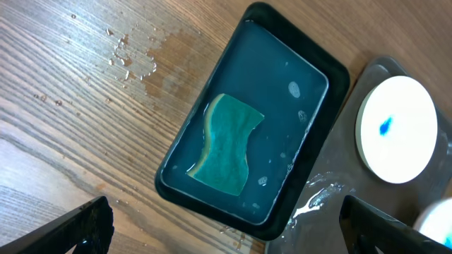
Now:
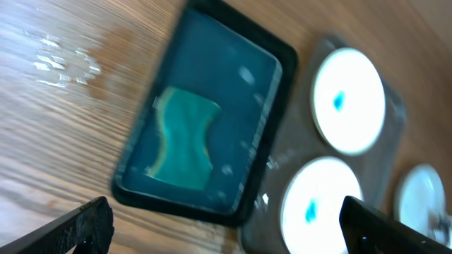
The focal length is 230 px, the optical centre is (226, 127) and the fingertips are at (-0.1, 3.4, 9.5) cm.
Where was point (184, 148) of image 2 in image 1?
[226, 153]
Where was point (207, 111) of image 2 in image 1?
[252, 120]
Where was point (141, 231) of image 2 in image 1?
[173, 228]
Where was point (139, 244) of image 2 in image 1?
[170, 240]
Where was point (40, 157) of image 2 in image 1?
[97, 143]
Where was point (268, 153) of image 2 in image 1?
[309, 172]
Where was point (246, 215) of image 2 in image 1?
[277, 231]
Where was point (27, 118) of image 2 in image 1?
[92, 105]
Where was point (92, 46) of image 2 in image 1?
[155, 47]
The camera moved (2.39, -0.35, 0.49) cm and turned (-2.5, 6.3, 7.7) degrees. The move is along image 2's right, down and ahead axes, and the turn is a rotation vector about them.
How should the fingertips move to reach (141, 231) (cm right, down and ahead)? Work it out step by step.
Match in image 1: (173, 228)
Lens distortion: small
With the camera's turn undone = (173, 228) rotated by (2.5, -6.3, -7.7) degrees = (161, 227)
Parallax in x = 161 − 141 = 20 px
Pixels from centre = 161 − 226 = -65 px
Depth = (focal length × move right − pixels from centre × move ahead) / parallax = (230 × 2.39 − (-65) × 0.49) / 20 = (549.7 − (-31.85)) / 20 = 581.55 / 20 = 29.1 cm
Right of the camera ≈ -10.9 cm
Down from the camera ≈ 13.3 cm
Offset = (right, down, depth) − fingertips = (-10.9, 13.3, 29.1) − (-0.1, 3.4, 9.5) = (-10.8, 9.9, 19.6) cm
Between the fingers? no
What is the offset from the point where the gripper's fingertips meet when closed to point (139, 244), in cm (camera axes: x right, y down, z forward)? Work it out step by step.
Match in image 1: (170, 240)
Lens distortion: small
With the camera's turn undone = (170, 240) rotated by (2.5, -6.3, -7.7) degrees = (159, 239)
Parallax in x = 159 − 139 = 20 px
Pixels from centre = 159 − 226 = -67 px
Depth = (focal length × move right − pixels from centre × move ahead) / parallax = (230 × 2.39 − (-67) × 0.49) / 20 = (549.7 − (-32.83)) / 20 = 582.53 / 20 = 29.1 cm
Right of the camera ≈ -11.2 cm
Down from the camera ≈ 15.0 cm
Offset = (right, down, depth) − fingertips = (-11.2, 15.0, 29.1) − (-0.1, 3.4, 9.5) = (-11.1, 11.6, 19.6) cm
Between the fingers? no
